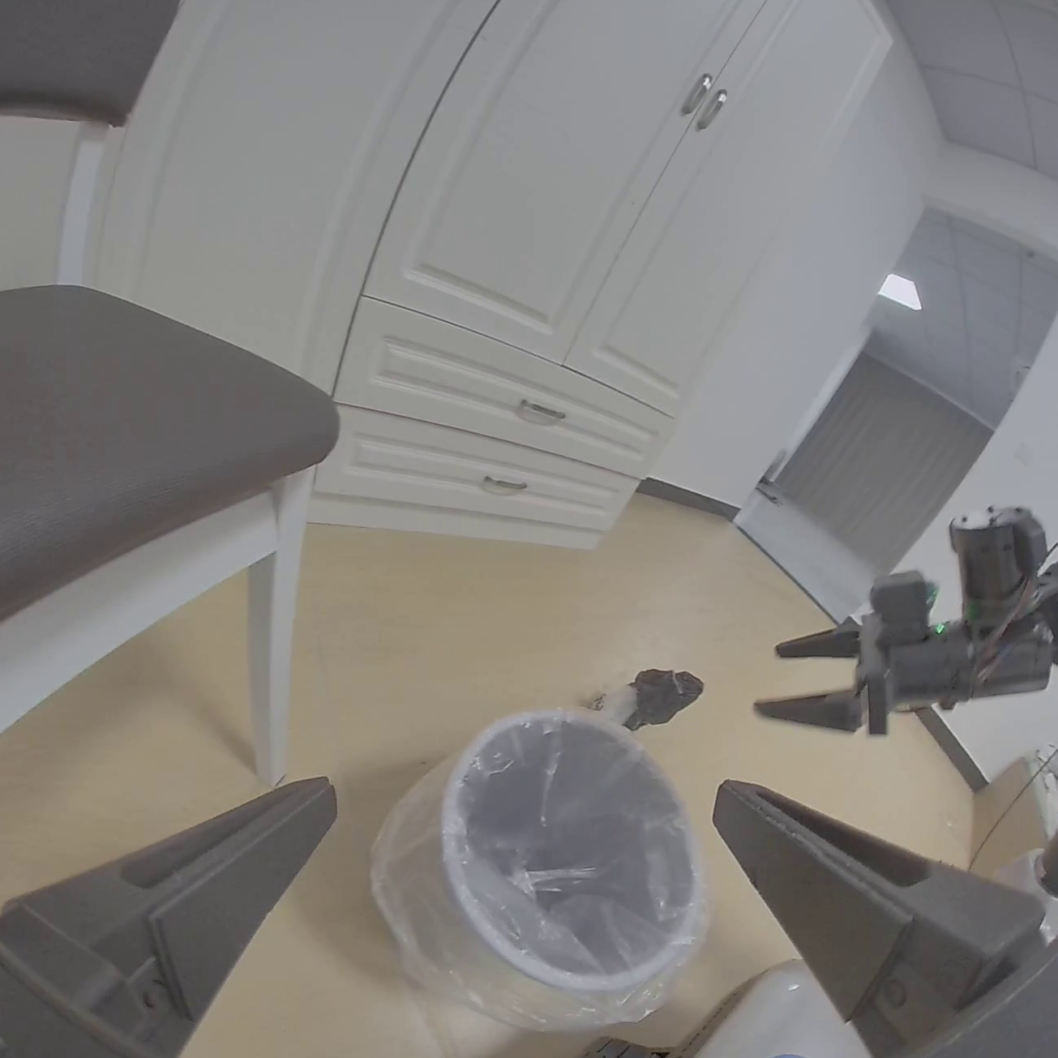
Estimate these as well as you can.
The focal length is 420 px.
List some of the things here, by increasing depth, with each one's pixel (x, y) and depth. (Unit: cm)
- white trash can: [547, 874]; 36.3 cm
- white cabinet: [399, 361]; 64.0 cm
- white cabinet: [390, 470]; 78.4 cm

